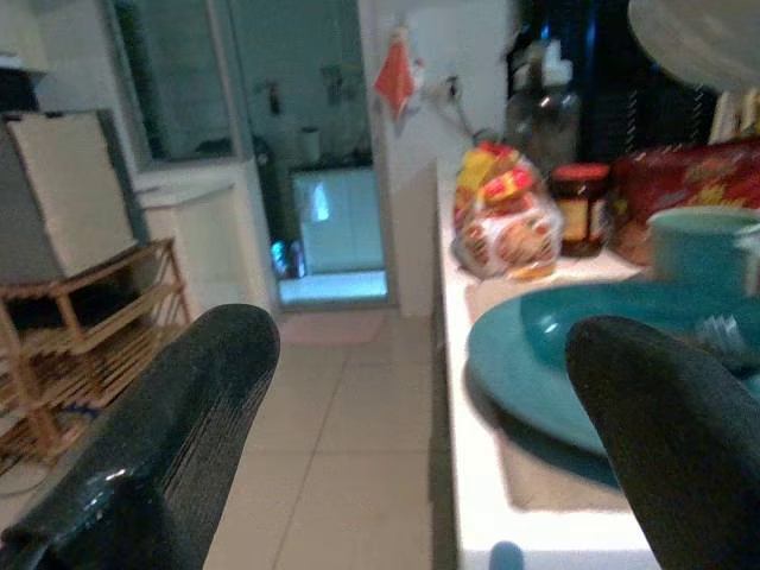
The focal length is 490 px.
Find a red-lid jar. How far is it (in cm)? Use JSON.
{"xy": [578, 187], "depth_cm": 57.8}
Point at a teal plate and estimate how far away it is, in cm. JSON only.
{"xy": [515, 344], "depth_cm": 35.4}
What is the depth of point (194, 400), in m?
0.07
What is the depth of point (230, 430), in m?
0.08
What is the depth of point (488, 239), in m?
0.53
